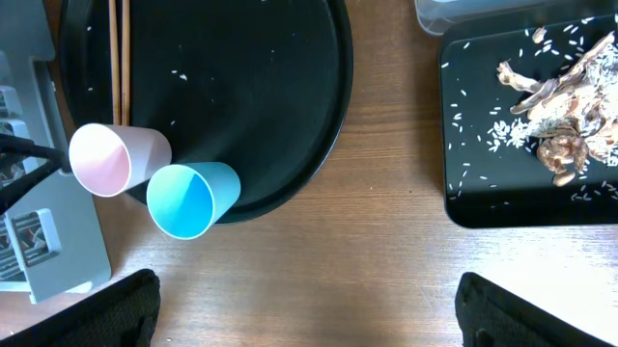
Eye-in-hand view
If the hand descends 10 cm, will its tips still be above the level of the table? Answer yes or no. yes
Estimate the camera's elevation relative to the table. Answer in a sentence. The camera is at 34.7 cm.
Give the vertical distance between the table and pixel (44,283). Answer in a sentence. Its height is 8.8 cm.
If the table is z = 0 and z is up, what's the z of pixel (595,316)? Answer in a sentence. Its height is 0.0 cm.
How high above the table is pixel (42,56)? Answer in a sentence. It's 1.9 cm up.
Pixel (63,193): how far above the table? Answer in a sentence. It's 3.9 cm up.
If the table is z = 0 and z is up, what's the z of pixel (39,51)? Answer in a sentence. It's 2.1 cm up.
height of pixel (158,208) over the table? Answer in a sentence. It's 8.1 cm up.
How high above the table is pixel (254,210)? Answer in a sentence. Its height is 1.5 cm.
